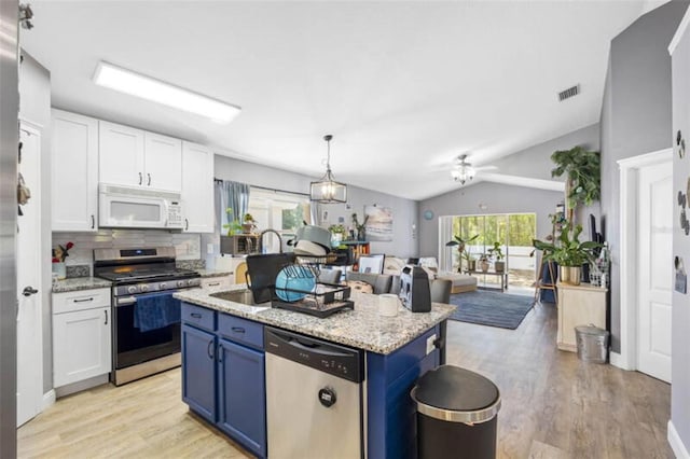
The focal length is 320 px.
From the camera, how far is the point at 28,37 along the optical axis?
2102 millimetres

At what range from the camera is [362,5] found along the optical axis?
2.14m

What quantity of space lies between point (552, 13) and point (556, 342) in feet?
11.6

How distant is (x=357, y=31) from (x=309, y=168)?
335cm

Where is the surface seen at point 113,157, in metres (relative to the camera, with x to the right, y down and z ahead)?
(-2.28, -0.71, 3.14)

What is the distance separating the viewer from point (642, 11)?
3025 millimetres

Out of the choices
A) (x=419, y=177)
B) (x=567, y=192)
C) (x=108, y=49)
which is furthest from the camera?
(x=419, y=177)

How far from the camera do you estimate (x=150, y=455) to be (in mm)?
1968

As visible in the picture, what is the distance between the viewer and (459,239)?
8.55m

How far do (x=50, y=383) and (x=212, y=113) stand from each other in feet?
8.84

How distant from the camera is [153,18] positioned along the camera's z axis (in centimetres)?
201

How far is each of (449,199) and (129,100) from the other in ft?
27.5

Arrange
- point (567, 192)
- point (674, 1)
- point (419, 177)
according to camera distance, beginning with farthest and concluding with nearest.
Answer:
point (419, 177) → point (567, 192) → point (674, 1)

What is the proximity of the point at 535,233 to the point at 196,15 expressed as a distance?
27.7 ft

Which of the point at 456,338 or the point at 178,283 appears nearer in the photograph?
the point at 178,283

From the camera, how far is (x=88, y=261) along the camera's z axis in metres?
3.23

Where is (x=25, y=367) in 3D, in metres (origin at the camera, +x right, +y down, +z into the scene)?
(-2.32, 1.00, 2.31)

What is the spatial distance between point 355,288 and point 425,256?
7.23m

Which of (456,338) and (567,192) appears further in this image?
(567,192)

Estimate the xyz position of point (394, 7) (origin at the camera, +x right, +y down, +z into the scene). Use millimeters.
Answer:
(338, -1533, 2193)

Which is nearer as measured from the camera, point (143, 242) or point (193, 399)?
point (193, 399)

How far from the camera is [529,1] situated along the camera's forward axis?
8.07 ft

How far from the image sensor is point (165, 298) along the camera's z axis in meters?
3.06
